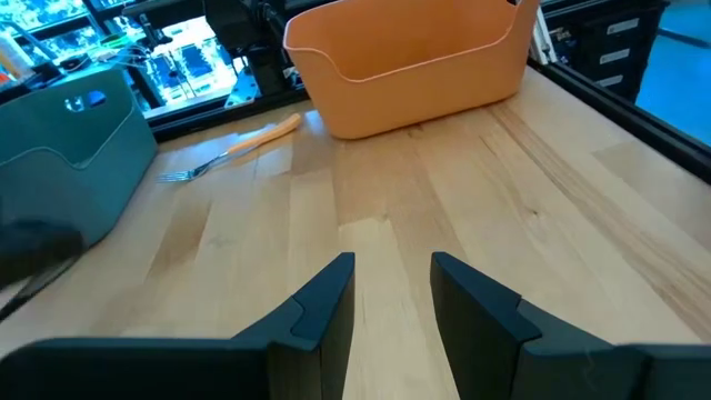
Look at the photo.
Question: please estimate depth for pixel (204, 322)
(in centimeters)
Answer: 27.8 centimeters.

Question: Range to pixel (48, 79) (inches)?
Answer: 66.0 inches.

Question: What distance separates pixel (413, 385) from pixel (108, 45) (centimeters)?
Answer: 241.3 centimeters.

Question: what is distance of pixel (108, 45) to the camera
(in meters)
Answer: 1.929 meters.

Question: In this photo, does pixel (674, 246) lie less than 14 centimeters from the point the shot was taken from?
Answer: No.

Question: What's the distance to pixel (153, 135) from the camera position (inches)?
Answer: 22.1 inches.

